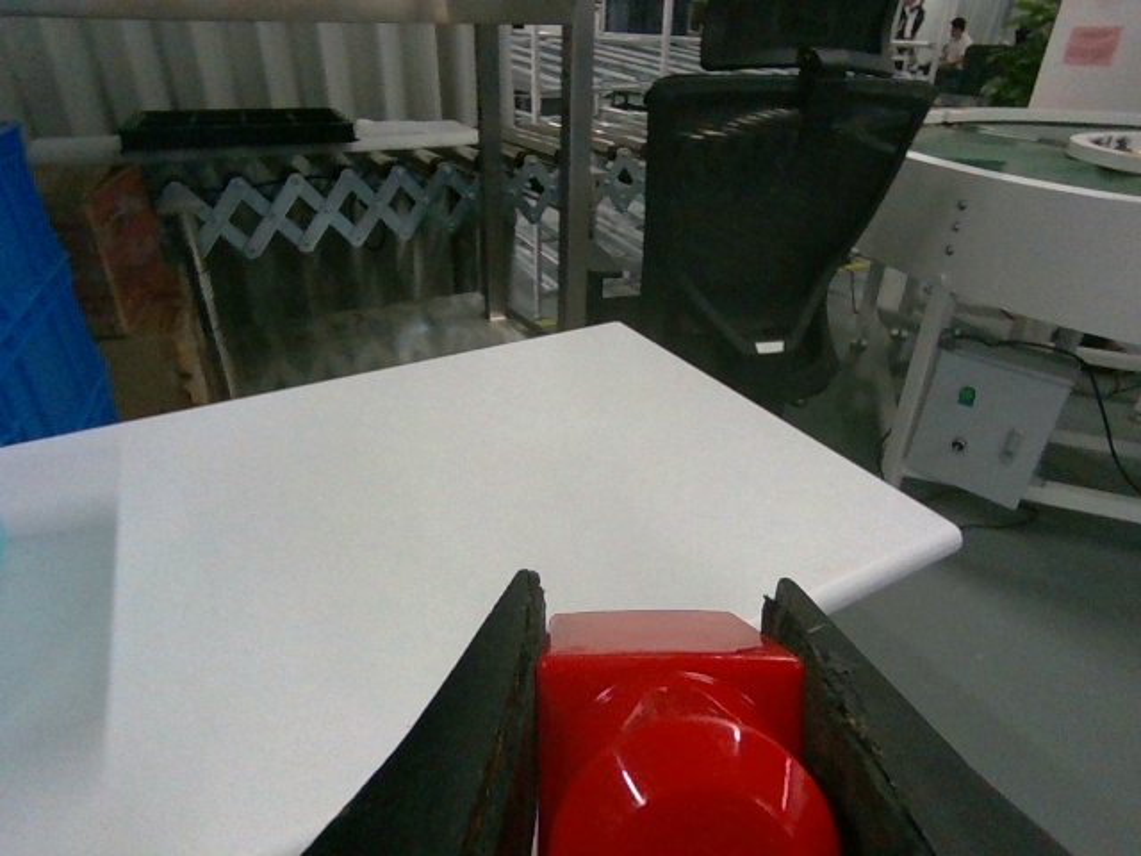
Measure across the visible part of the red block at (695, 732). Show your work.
Real size ≈ 3.1 cm
Edges: (539, 732), (803, 732)
Size in the image = 803 - 539 = 264 px
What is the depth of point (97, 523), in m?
0.536
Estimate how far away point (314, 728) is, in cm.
38.8
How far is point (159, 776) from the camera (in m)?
0.362
